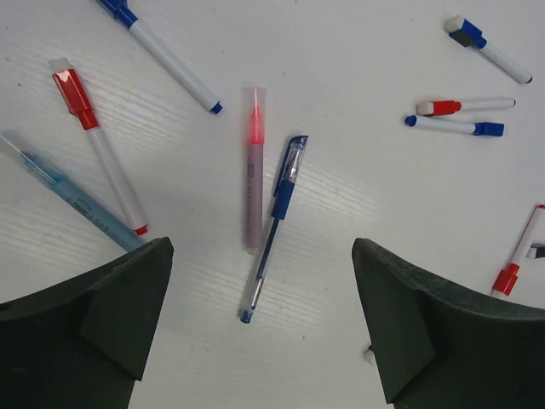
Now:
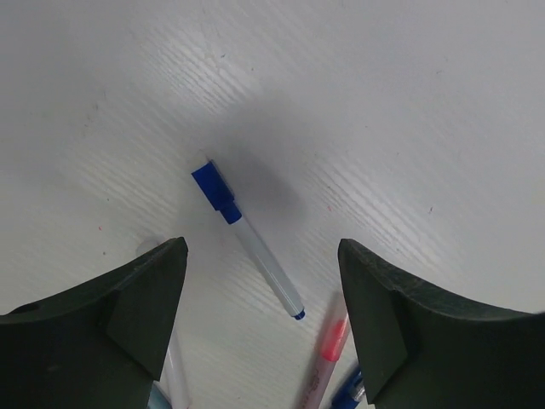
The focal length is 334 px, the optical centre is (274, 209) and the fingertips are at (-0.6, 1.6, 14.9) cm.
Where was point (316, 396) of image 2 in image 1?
[256, 183]
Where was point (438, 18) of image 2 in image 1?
out of view
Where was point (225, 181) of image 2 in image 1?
out of view
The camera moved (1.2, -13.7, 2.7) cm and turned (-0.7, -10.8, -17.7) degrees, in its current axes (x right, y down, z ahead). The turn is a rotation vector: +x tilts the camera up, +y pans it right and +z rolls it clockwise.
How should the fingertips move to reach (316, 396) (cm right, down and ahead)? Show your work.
Same point in image 1: (256, 183)
Lens distortion: small
Corrected for the turn = (256, 183) rotated by (0.7, 10.8, 17.7) degrees = (328, 184)
Shift in y = 184 − 396 = -212 px
Pixels from centre = 184 − 209 = -25 px
Depth = (focal length × move down − pixels from centre × move ahead) ÷ shift = (334 × (-13.7) − (-25) × 2.7) ÷ (-212) = (-4575.8 − (-67.5)) ÷ (-212) = -4508.3 ÷ (-212) = 21.3 cm
Right of the camera ≈ 2.7 cm
Down from the camera ≈ 12.1 cm
From the fingertips = (right, down, depth) − fingertips = (2.7, 12.1, 21.3) − (-0.6, 1.6, 14.9) = (3.3, 10.5, 6.4) cm
Between the fingers? no
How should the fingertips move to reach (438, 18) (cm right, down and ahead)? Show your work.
Same point in image 1: out of view, so can't triangulate
Depth ≈ 16.8 cm
Right of the camera ≈ 8.4 cm
Down from the camera ≈ -9.7 cm
From the fingertips = (right, down, depth) − fingertips = (8.4, -9.7, 16.8) − (-0.6, 1.6, 14.9) = (9.0, -11.3, 1.9) cm
Between the fingers? no
